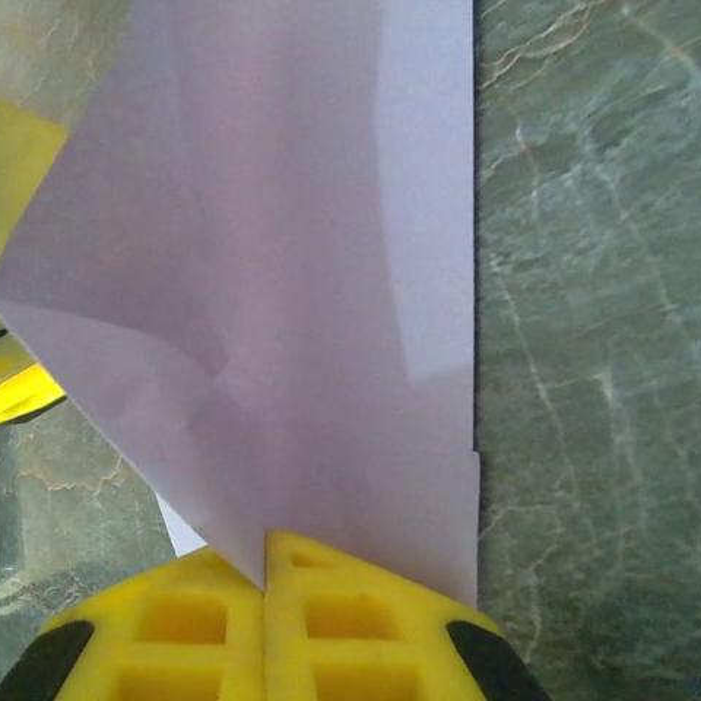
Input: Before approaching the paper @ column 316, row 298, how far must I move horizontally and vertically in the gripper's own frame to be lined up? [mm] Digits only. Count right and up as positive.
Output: 8, 36
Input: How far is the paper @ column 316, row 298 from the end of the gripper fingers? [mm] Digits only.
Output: 45
